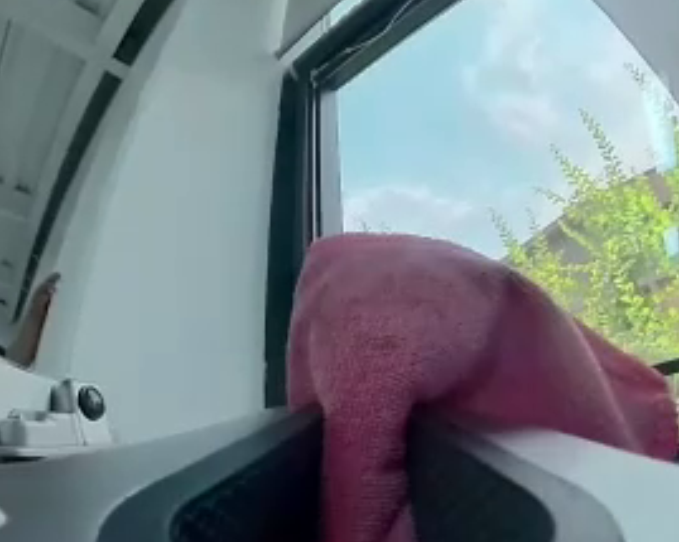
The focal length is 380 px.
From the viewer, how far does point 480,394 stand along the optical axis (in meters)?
0.10

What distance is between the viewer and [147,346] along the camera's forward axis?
40.0cm

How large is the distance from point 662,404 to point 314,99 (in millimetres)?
767

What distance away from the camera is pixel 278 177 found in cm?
64.5

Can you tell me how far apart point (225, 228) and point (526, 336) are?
1.612ft

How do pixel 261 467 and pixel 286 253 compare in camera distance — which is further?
pixel 286 253

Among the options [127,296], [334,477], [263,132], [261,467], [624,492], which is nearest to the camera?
[624,492]

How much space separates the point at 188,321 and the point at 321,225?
266mm

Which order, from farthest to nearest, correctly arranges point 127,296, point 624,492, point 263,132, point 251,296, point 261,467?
point 263,132
point 251,296
point 127,296
point 261,467
point 624,492

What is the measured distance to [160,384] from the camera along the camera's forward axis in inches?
15.59

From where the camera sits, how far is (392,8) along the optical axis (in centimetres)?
60.5

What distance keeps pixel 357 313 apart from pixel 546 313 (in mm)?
54

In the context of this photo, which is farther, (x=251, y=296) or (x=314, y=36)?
(x=314, y=36)

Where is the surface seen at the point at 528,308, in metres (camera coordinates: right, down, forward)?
(0.053, 0.012, 0.100)

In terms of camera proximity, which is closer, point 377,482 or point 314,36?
point 377,482

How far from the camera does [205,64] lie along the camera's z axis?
59.8 centimetres

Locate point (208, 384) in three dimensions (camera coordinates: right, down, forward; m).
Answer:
(-0.154, 0.134, 0.437)

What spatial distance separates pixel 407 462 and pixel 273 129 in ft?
2.23

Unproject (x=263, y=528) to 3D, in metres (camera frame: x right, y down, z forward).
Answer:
(-0.018, 0.059, 0.080)

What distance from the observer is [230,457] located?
75mm

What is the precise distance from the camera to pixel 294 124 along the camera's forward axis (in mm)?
696

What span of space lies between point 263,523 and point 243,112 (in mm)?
668

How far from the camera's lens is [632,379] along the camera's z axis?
100 millimetres
